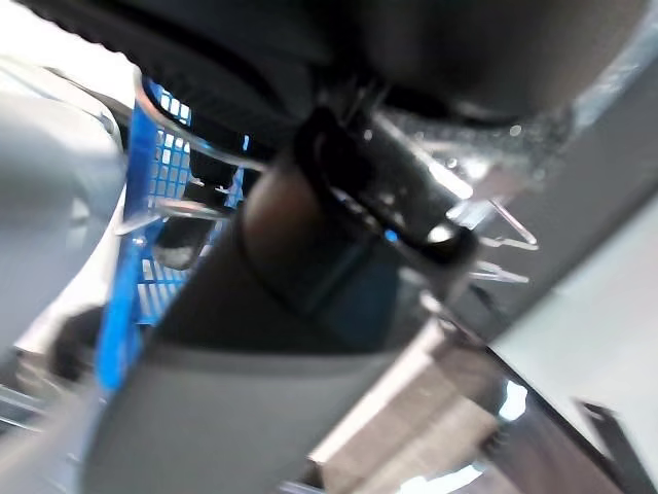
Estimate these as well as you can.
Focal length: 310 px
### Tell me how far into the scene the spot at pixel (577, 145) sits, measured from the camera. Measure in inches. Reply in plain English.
Along the camera's viewing axis, the spot at pixel (577, 145) is 17.4 inches out.

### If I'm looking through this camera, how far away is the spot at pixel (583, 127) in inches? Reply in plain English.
From the lens, the spot at pixel (583, 127) is about 17.1 inches away.

